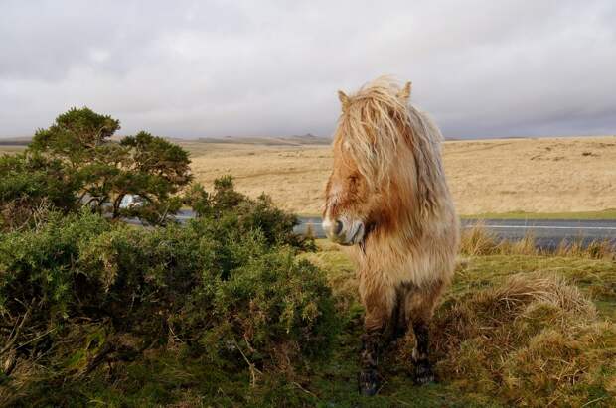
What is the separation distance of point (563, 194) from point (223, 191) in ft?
79.9

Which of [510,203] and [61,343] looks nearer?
[61,343]

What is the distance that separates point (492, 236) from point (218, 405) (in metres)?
8.18

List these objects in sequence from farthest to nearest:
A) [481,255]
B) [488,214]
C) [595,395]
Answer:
[488,214]
[481,255]
[595,395]

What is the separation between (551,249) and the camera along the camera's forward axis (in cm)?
1042

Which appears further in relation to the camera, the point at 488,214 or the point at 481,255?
the point at 488,214

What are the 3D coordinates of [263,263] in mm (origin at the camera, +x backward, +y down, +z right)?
(-3562, 454, -336)

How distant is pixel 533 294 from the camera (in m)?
5.38

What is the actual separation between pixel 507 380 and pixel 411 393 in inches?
32.5

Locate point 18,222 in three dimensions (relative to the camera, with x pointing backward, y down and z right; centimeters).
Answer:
(-463, 19, -286)

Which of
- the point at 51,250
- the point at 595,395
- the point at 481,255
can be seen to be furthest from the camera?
the point at 481,255

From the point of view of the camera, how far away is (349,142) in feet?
11.1

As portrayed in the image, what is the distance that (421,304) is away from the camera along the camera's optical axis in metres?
4.32

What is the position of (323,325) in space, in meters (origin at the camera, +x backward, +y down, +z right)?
(-3.40, 0.88, 0.11)

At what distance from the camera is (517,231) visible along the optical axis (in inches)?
558

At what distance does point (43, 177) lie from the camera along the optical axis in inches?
206

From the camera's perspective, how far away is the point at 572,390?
12.5 feet

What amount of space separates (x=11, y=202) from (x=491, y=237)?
339 inches

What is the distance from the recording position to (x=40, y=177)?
5.16 m

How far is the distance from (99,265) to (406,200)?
2.21 metres

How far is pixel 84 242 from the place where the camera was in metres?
3.11

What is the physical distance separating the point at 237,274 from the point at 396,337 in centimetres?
193

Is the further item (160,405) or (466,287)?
(466,287)
